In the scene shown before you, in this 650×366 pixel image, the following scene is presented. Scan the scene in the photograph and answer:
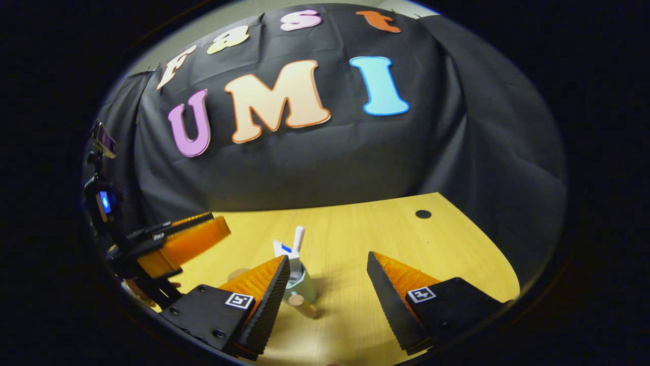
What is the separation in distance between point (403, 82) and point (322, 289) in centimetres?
72.4

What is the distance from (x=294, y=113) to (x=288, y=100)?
0.06m

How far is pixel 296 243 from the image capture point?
215mm

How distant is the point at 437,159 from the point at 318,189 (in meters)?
0.48

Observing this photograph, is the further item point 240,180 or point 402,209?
point 240,180

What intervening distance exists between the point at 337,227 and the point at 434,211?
302mm

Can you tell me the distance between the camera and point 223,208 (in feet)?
2.14

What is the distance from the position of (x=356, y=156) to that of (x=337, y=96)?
0.800 ft

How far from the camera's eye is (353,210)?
543mm

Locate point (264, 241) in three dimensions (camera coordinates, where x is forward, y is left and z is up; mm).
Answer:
(440, 184, -183)

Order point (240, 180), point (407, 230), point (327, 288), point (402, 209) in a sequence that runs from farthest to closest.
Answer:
1. point (240, 180)
2. point (402, 209)
3. point (407, 230)
4. point (327, 288)

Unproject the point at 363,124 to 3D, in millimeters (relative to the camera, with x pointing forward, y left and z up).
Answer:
(487, -123, 235)

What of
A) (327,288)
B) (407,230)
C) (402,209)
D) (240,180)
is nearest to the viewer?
(327,288)

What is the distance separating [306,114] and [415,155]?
411 mm

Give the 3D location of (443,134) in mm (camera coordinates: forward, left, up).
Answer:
(474, -454, 230)

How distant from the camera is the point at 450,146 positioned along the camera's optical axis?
19.03 inches

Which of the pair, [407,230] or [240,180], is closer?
[407,230]

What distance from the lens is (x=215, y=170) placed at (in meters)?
0.57

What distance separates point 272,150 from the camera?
1.769ft

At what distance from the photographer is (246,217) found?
603mm

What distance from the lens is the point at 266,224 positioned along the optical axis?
53.7 cm

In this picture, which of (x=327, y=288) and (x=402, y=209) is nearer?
(x=327, y=288)

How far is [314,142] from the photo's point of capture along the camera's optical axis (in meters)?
0.52
